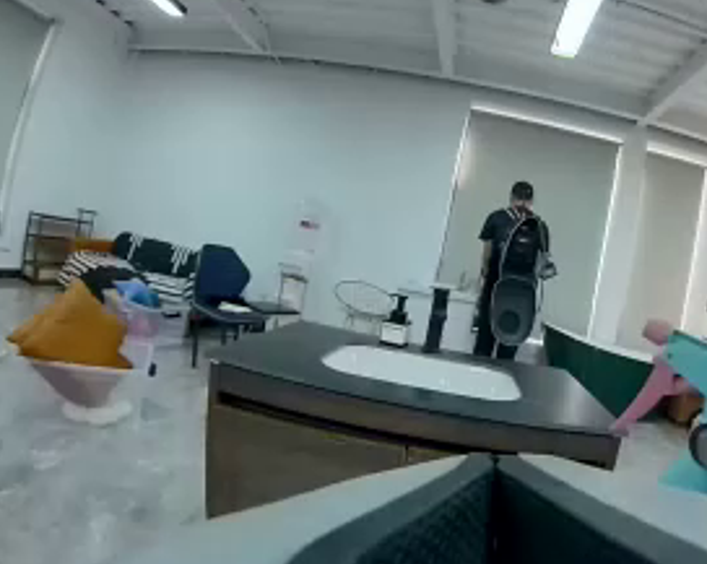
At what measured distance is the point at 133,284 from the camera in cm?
331.4

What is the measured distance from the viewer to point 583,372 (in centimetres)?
256.2

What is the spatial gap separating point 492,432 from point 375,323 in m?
3.06

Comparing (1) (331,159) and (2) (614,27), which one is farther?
(1) (331,159)

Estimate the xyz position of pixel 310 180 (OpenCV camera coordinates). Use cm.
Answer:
(-43.8, -97.6, 389.5)

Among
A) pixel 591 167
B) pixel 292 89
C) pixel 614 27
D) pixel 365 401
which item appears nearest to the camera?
pixel 365 401

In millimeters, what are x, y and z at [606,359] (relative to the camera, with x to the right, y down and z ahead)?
(1810, 609, 2440)

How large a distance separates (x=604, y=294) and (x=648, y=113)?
5.947ft

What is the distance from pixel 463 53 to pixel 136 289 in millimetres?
3457

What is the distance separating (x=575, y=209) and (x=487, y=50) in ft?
5.62

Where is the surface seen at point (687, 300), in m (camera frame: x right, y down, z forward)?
(3.253, 0.221, 2.955)

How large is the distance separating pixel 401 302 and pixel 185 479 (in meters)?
1.21

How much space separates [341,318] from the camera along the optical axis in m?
3.83

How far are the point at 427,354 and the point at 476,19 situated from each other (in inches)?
111.85

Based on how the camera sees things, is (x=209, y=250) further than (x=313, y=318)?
No

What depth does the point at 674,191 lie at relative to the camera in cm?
296.6

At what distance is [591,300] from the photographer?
10.743ft

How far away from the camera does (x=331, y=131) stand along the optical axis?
383.6 cm

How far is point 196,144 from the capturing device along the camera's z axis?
4236 mm

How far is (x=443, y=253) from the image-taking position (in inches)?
141.90

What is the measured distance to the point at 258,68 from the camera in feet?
13.29

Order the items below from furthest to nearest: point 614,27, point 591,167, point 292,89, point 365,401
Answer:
point 292,89 → point 591,167 → point 614,27 → point 365,401
